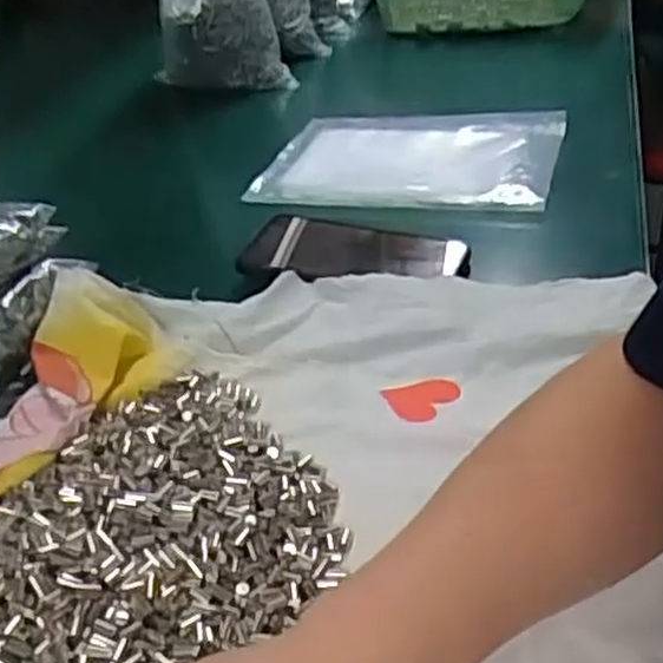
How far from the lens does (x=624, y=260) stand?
694 mm

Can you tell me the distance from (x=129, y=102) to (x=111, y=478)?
0.739 m

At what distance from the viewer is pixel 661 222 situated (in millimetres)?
1467

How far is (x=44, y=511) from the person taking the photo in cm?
43.2

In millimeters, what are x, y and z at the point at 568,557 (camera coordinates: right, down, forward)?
(85, 81, 301)

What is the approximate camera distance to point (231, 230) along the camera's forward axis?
119.6cm

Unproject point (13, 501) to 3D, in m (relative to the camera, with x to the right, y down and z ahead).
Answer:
(-0.162, 0.088, 0.449)

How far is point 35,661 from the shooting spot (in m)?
0.362

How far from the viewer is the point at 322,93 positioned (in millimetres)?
1122

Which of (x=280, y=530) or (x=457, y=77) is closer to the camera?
(x=280, y=530)

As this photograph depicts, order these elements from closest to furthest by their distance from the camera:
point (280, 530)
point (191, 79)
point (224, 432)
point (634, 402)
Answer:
1. point (634, 402)
2. point (280, 530)
3. point (224, 432)
4. point (191, 79)

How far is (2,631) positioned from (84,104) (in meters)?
0.845

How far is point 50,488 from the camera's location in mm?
451

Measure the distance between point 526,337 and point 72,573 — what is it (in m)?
0.307

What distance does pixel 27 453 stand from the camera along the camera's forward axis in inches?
18.94

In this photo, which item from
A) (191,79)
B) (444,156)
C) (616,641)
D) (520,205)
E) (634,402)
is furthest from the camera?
(191,79)

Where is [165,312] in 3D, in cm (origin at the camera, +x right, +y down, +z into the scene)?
(-11.4, -1.2, 61.8)

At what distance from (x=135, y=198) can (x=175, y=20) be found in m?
0.224

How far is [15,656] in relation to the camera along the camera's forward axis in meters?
0.360

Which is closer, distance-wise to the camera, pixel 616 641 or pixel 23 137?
pixel 616 641

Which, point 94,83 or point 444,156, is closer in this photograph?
point 444,156

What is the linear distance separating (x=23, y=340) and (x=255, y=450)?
7.03 inches

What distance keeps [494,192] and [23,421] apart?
0.410m
